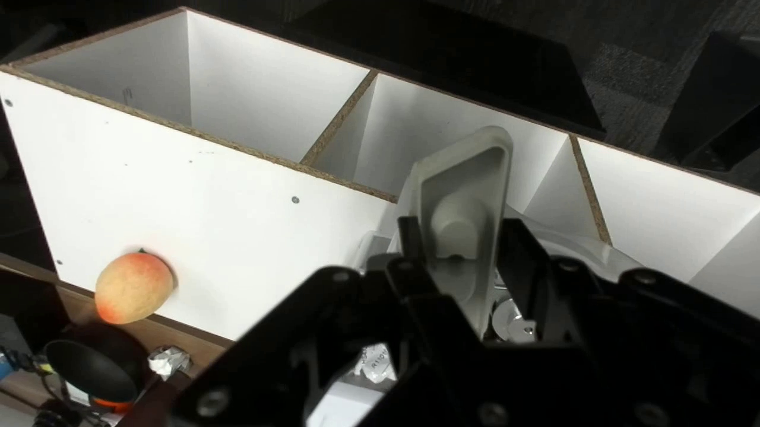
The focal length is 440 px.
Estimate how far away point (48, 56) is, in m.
0.450
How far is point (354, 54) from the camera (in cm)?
64.3
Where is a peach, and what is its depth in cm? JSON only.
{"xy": [135, 280], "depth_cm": 46.4}
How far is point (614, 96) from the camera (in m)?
1.044
